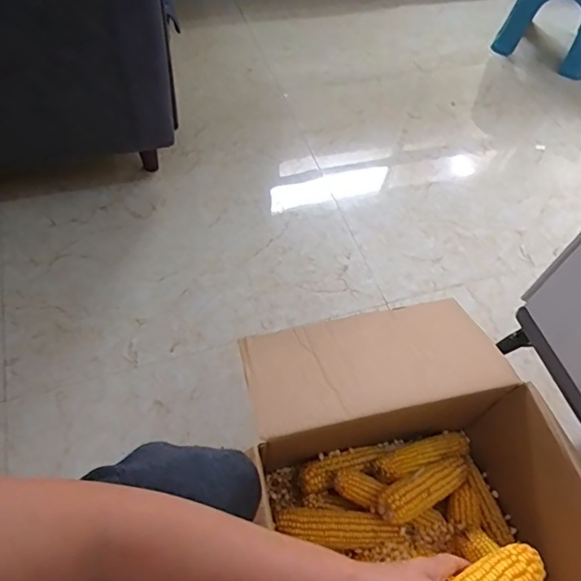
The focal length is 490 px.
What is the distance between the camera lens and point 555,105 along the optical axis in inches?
64.79

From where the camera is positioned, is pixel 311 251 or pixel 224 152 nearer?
pixel 311 251

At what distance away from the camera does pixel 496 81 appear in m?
1.68

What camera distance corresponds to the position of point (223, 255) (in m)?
1.15

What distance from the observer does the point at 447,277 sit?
116.5cm

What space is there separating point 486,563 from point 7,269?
1.03 meters

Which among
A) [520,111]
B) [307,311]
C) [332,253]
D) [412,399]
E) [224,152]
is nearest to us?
[412,399]

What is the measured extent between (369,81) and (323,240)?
2.059 feet

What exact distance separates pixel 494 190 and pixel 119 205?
0.99 meters

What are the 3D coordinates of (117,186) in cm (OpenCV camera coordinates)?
(-43.5, -26.1, 122.9)

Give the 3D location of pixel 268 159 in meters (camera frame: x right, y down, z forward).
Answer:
(-0.058, -0.356, 1.323)

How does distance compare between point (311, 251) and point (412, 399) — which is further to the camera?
point (311, 251)

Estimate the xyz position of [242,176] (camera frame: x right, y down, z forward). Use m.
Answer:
(-0.129, -0.305, 1.304)

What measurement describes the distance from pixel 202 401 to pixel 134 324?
8.78 inches

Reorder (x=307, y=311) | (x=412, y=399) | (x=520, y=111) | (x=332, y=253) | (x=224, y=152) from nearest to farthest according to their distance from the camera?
(x=412, y=399) → (x=307, y=311) → (x=332, y=253) → (x=224, y=152) → (x=520, y=111)

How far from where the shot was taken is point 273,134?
1.41 m

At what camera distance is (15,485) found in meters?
0.30

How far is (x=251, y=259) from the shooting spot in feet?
3.78

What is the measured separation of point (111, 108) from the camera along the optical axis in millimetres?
962

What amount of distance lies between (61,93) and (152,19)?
0.21 metres

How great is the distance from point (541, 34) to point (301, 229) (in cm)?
117.5

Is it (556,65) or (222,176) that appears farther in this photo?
(556,65)

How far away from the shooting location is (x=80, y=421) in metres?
0.94
